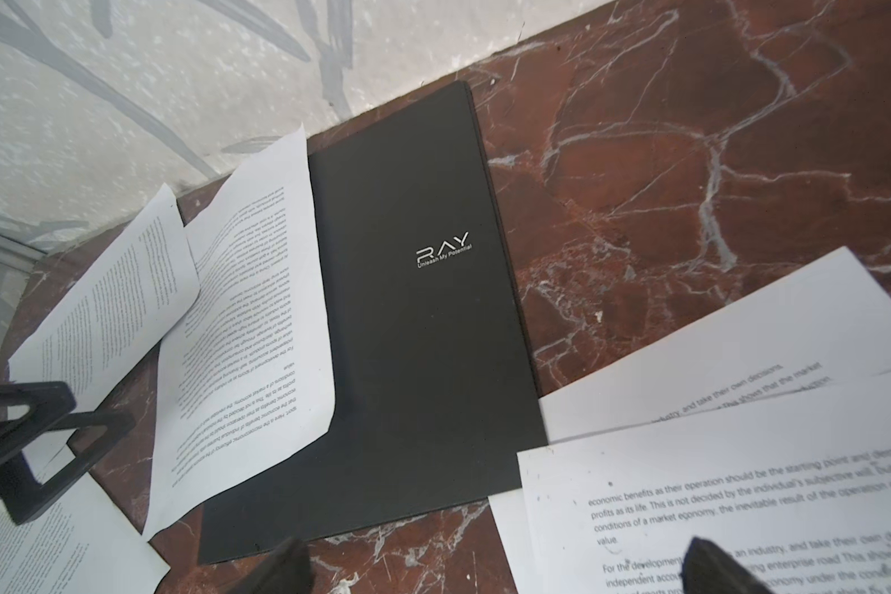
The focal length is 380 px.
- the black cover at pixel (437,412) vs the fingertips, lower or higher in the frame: higher
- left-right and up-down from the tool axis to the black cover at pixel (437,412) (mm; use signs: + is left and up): 31, -54
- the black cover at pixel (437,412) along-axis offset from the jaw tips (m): 0.127
